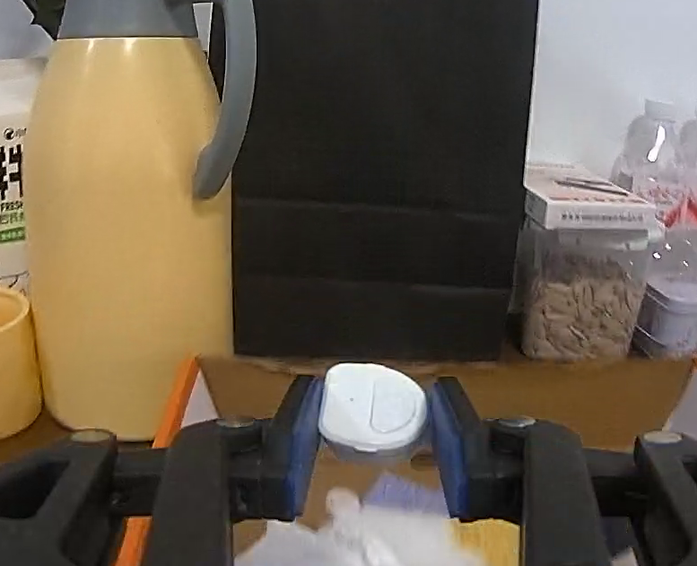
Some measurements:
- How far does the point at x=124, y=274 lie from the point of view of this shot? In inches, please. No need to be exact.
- 15 in
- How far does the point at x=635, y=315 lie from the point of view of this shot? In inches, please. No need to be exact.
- 21 in
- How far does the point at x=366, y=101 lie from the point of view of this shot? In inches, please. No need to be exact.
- 20 in
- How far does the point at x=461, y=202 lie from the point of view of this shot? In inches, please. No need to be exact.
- 20 in
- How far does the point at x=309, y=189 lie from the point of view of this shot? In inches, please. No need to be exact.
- 20 in
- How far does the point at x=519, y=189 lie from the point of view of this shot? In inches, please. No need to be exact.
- 20 in
